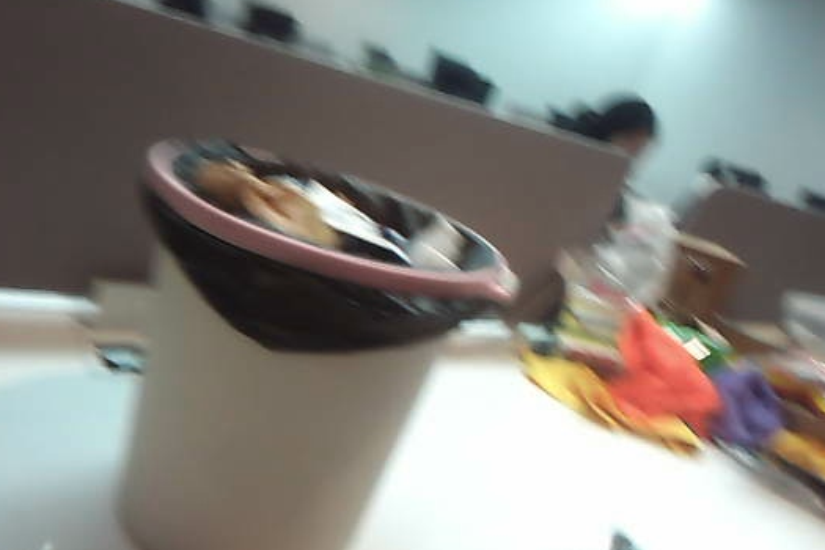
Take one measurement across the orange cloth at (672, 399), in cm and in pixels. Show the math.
Actual size ≈ 17.7 cm
Opposite edges: (619, 346), (707, 434)
Size in the image = sqrt((707 - 619)^2 + (434 - 346)^2) = 124 px
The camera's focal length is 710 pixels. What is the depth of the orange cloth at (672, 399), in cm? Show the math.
Depth = focal length * actual size / size in the image = 710 * 17.7 / 124 = 101.3 cm
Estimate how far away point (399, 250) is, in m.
0.503
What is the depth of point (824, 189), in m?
3.658
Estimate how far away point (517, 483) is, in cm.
74.6
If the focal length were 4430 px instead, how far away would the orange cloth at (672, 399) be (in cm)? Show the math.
Depth = focal length * actual size / size in the image = 4430 * 17.7 / 124 = 632.3 cm
